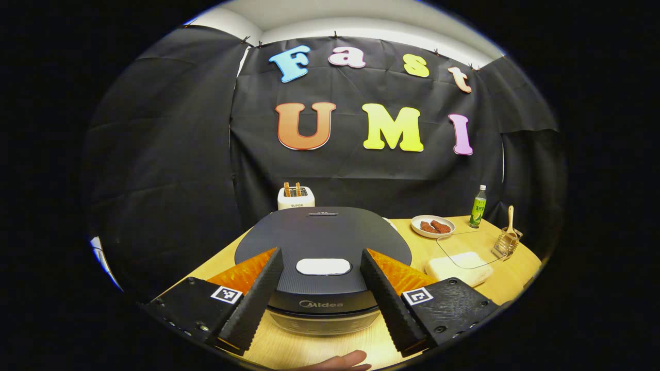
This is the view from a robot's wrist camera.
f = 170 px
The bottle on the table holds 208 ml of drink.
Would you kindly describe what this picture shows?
A fisheye view shows a gripper facing a dark Midea appliance on a wooden table, with colourful letters on a black curtain behind it.
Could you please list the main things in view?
A Midea appliance, a toaster, a plate of food, a bottle, a wire basket, wall letters and two gripper jaws are in view.
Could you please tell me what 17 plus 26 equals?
17 plus 26 equals 43.
which is nearer, the dark rice cooker near [322, 242] or the white toaster near [296, 197]
dark rice cooker
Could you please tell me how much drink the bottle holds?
The bottle holds 208 ml of drink.
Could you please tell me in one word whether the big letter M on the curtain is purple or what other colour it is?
Yellow.
